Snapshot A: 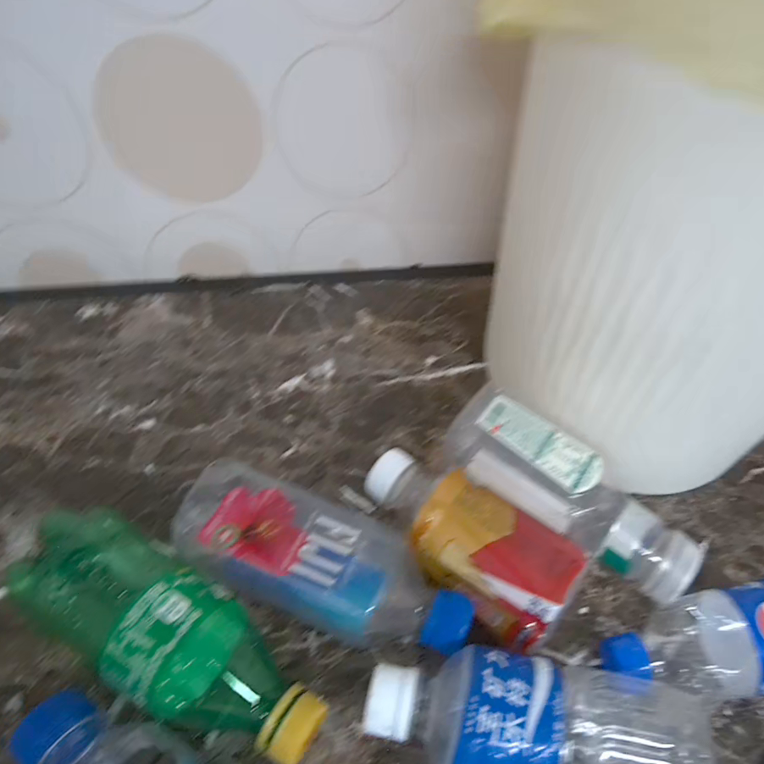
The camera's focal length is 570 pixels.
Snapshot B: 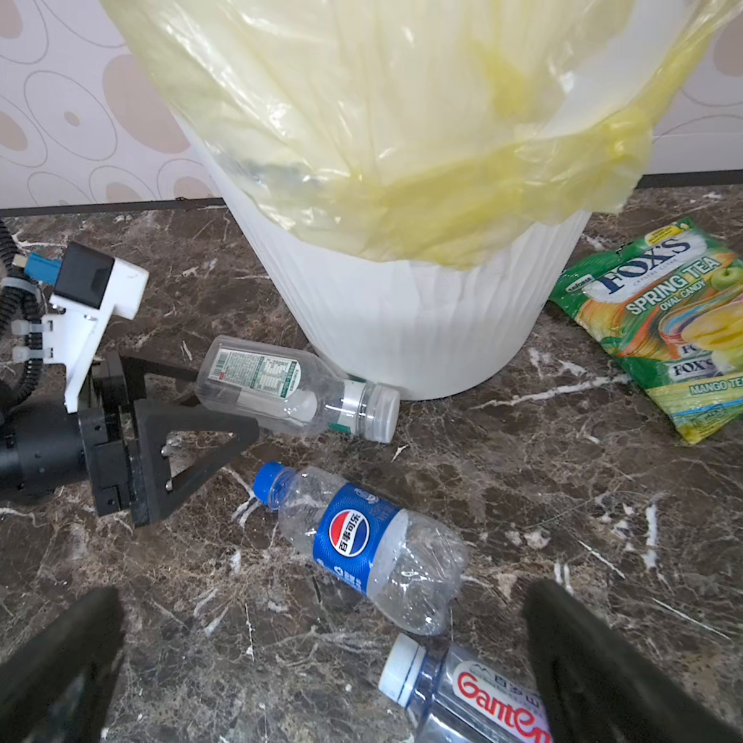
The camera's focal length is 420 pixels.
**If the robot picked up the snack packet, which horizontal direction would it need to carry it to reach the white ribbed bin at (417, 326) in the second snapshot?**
left

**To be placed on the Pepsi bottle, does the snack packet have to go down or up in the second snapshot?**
down

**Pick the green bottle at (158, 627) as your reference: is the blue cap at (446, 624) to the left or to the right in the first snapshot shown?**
right

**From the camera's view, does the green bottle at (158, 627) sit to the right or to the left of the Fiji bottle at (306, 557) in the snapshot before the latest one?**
left

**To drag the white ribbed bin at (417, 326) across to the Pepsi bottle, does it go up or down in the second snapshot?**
down

